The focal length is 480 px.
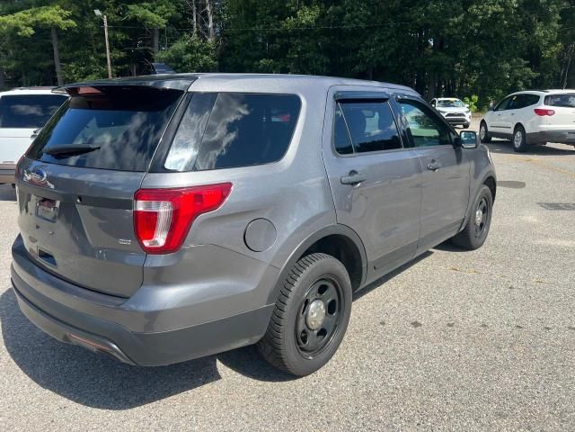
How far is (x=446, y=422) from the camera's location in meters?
2.60

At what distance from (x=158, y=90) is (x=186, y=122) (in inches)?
10.9

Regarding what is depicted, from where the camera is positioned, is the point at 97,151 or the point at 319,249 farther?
the point at 319,249

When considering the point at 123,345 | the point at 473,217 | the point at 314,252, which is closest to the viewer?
the point at 123,345

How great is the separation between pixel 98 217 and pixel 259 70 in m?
38.6

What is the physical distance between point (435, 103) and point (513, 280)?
77.6ft

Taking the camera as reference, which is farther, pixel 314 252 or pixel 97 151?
pixel 314 252

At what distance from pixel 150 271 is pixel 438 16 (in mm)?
33460

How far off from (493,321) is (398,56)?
1449 inches

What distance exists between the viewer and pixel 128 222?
7.62 ft

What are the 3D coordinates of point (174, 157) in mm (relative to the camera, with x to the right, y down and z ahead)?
(-559, -287, 2373)

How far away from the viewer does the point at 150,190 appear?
7.51 feet

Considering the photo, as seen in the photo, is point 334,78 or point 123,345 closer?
point 123,345

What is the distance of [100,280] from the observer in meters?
2.47

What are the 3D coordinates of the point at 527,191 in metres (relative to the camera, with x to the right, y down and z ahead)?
(4.50, -0.46, 8.96)

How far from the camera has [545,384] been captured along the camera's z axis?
293 centimetres

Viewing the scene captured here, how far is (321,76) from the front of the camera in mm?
3443

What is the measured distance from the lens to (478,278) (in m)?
4.65

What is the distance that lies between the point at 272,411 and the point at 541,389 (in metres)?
1.62

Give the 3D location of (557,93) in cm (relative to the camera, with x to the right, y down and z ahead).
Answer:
(767, -348, 1359)

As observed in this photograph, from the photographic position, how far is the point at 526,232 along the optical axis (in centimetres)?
626

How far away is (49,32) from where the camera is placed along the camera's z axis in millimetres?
42000

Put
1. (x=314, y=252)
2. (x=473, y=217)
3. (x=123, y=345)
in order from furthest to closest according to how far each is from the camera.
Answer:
(x=473, y=217) → (x=314, y=252) → (x=123, y=345)
